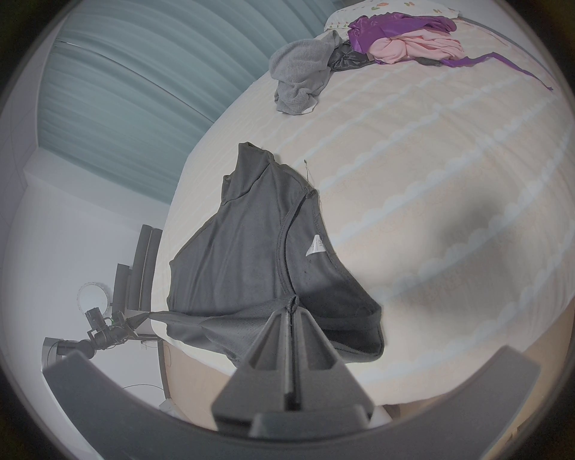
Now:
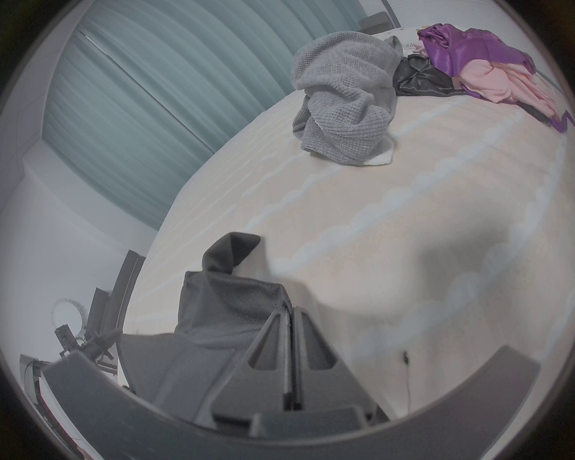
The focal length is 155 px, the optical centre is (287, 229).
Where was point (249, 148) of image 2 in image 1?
[247, 114]
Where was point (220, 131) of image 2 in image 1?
[217, 102]
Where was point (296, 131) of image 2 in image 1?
[275, 100]
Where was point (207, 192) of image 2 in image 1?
[221, 147]
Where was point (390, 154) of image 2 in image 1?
[312, 107]
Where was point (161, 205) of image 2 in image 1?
[168, 178]
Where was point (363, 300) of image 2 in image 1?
[294, 153]
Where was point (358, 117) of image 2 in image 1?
[294, 94]
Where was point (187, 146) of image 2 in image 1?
[187, 120]
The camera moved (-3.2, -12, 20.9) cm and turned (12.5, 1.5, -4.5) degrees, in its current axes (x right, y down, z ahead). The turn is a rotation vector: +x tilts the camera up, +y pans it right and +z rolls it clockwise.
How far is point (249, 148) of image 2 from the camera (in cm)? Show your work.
Same point in image 1: (247, 114)
Lens distortion: too large to triangulate
Depth ~ 41.7 cm
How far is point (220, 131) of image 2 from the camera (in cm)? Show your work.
Same point in image 1: (217, 102)
Lens distortion: too large to triangulate
Depth ~ 110.4 cm
